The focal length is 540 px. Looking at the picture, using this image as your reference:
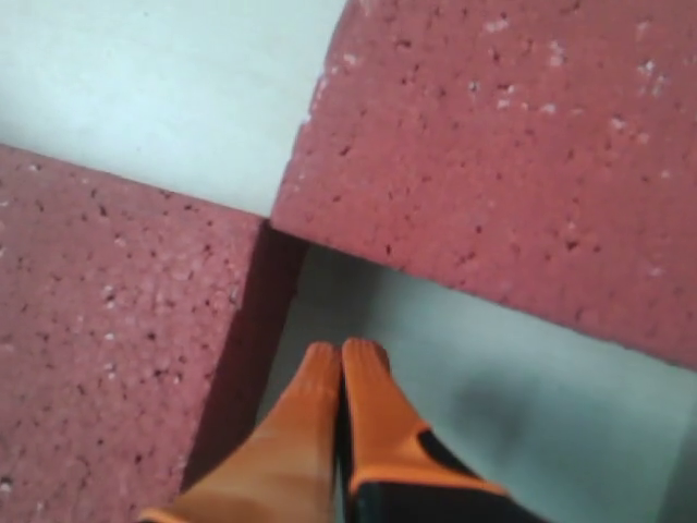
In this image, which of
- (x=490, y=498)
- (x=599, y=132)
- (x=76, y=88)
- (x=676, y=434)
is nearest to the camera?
(x=490, y=498)

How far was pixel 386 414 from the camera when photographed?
85 millimetres

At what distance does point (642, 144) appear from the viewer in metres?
0.107

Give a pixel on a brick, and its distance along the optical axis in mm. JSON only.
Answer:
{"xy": [109, 327], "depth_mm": 121}

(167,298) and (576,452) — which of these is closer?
(167,298)

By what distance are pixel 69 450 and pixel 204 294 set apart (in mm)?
47

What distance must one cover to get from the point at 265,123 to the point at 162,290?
0.227ft

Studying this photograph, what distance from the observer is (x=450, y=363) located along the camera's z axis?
0.510ft

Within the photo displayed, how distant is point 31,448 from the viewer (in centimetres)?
12.3

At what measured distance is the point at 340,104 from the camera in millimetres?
116

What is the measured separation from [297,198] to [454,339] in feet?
0.225

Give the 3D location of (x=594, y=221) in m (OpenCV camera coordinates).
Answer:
(0.049, -0.004, 0.108)

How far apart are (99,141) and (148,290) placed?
3.09 inches

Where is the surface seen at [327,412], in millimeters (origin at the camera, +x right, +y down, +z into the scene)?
(-3, 28, 86)

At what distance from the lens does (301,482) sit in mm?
67

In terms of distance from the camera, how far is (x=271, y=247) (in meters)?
0.128

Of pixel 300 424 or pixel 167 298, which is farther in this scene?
pixel 167 298

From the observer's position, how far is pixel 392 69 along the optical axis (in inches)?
4.53
